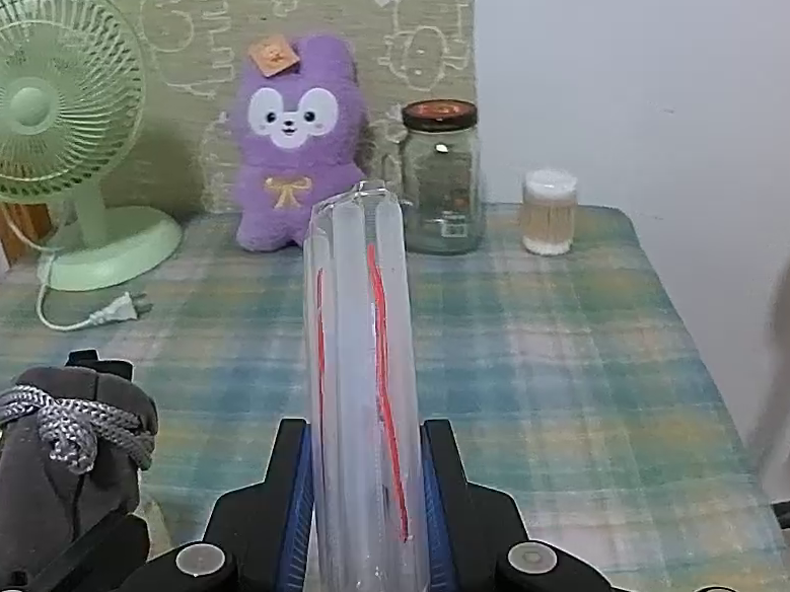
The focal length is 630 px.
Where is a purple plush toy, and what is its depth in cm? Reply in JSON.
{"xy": [296, 122], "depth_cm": 60.0}
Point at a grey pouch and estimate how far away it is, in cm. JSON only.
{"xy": [38, 506], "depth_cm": 11.1}
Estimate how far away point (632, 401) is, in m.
0.412
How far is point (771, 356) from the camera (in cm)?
78.2
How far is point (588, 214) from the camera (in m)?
0.673
